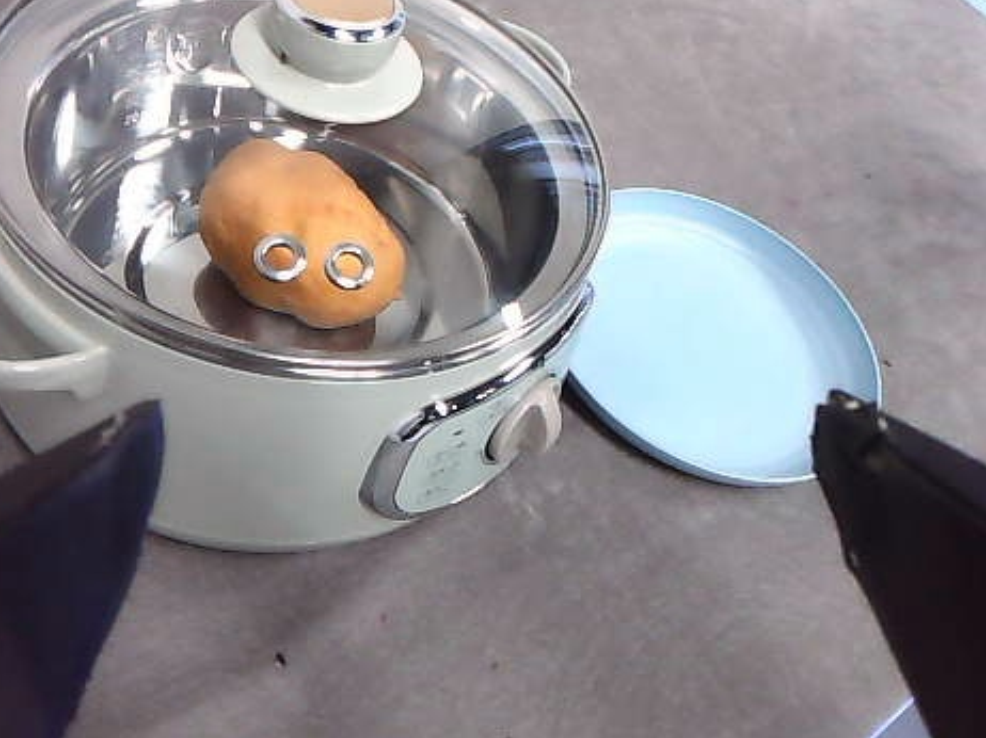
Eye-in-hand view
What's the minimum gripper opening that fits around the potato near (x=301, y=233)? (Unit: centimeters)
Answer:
9.2 centimetres
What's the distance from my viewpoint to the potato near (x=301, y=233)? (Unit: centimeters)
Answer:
38.4 centimetres
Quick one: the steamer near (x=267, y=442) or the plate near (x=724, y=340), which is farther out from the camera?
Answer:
the plate
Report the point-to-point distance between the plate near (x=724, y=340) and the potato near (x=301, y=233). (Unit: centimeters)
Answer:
26.9 centimetres
